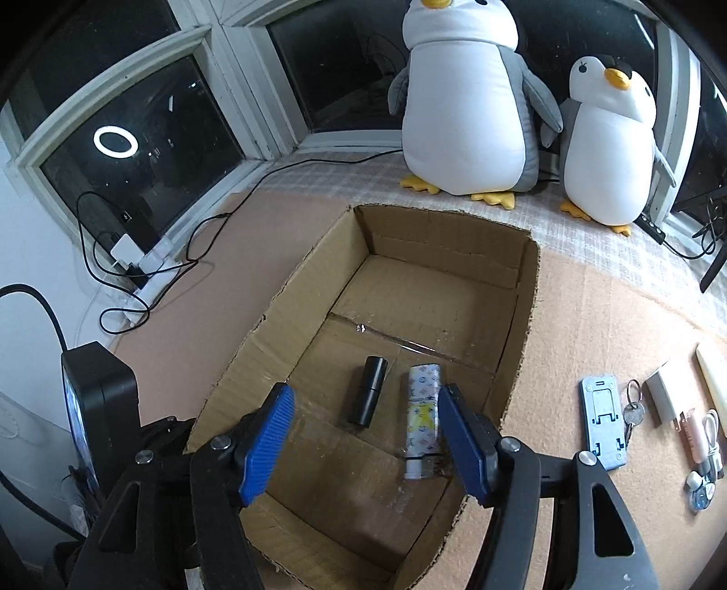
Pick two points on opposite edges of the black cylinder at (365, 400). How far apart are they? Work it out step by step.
Actual size ≈ 5.4 cm
Endpoints: (358, 426), (379, 356)
Size in pixels = √((379 - 358)² + (426 - 356)²) = 73 px
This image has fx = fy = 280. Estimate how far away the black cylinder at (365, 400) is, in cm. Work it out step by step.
Distance from the camera = focal length · actual size / size in pixels = 280 · 5.4 / 73 = 20.7 cm
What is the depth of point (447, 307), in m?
0.229
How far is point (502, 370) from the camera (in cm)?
17.0
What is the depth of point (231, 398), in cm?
18.6
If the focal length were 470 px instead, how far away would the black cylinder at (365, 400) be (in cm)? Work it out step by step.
Distance from the camera = focal length · actual size / size in pixels = 470 · 5.4 / 73 = 34.8 cm
